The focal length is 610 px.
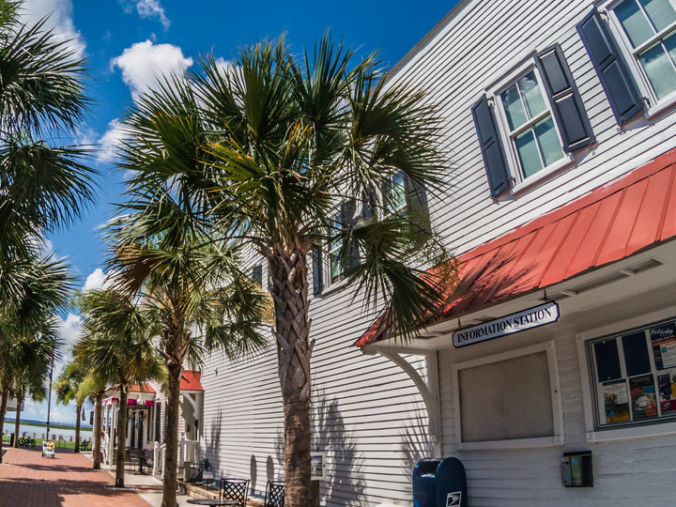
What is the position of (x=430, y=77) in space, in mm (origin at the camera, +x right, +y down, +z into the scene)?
(1681, -3218, 11153)

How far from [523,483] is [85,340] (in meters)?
17.0

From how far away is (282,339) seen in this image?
7.19 metres

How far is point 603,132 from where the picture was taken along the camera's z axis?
308 inches

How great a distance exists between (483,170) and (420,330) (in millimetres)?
2838

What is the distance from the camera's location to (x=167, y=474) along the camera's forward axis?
12.5 meters

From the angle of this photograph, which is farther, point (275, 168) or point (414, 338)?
point (414, 338)

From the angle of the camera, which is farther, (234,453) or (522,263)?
(234,453)

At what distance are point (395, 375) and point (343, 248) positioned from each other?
406 cm

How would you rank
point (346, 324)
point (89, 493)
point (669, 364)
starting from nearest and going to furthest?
point (669, 364) < point (346, 324) < point (89, 493)

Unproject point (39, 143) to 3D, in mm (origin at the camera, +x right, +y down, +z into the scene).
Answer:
(-4340, -1605, 8670)

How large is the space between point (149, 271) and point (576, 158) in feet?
19.3

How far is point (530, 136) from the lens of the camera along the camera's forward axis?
898cm

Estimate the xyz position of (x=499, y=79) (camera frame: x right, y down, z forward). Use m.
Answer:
(2.48, -2.69, 9.47)

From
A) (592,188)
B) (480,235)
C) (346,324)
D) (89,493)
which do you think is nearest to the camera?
(592,188)

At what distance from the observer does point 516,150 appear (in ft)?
30.0

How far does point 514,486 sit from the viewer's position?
8091 millimetres

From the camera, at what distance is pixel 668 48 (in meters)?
7.20

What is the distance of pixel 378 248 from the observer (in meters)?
7.44

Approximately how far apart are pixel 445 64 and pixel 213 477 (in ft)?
51.1

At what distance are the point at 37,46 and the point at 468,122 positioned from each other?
6.55 m

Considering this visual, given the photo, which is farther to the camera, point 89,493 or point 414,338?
point 89,493

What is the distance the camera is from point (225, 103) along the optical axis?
7513 mm
